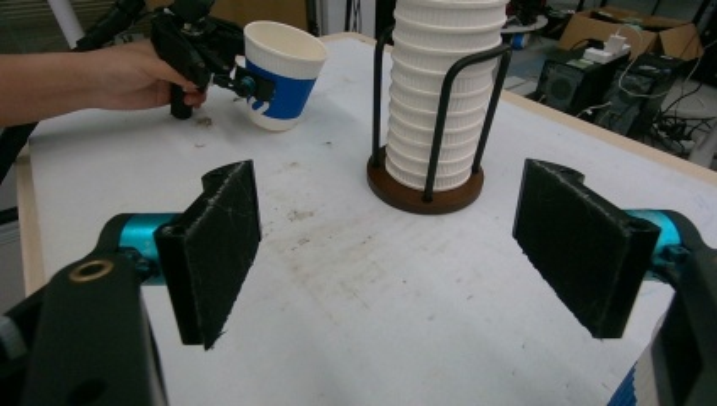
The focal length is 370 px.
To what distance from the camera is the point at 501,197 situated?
32.7 cm

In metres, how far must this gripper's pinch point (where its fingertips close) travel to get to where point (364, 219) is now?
0.190

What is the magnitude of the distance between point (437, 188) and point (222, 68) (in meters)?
0.230

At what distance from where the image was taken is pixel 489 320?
23.1cm

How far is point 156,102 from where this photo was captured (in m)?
0.407

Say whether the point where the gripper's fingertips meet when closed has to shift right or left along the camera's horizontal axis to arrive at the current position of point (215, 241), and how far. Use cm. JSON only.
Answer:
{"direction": "left", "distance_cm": 4.0}

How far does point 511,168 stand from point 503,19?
15.7 centimetres

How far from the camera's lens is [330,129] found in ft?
1.372

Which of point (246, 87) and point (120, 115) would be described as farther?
point (120, 115)

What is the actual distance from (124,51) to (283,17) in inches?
70.34

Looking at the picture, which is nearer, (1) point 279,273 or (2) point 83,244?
(1) point 279,273

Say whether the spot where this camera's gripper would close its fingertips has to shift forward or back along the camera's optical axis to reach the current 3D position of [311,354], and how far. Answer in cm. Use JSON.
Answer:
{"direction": "forward", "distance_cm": 10.1}

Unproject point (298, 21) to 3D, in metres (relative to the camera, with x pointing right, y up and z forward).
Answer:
(-0.325, 0.980, 1.982)

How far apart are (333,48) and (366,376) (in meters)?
0.575

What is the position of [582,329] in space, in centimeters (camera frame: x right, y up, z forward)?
(13.9, -7.9, 22.7)

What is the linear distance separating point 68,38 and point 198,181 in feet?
6.697

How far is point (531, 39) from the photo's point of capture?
111.42 inches

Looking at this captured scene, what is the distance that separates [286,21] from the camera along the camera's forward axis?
6.379 ft

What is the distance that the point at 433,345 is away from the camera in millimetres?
218

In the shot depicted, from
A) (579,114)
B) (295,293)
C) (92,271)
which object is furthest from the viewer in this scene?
(579,114)

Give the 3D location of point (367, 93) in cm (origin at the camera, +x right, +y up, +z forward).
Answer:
(1.3, 14.6, 49.5)

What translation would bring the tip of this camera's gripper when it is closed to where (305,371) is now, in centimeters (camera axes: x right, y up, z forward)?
(-3.9, -8.9, 9.4)

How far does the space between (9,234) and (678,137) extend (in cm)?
263.9

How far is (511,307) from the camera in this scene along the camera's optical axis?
23.9 centimetres

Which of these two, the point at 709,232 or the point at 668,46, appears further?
the point at 668,46

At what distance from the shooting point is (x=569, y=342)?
220 mm

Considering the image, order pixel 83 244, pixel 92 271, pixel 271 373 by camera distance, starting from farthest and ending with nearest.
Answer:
pixel 83 244 > pixel 271 373 > pixel 92 271
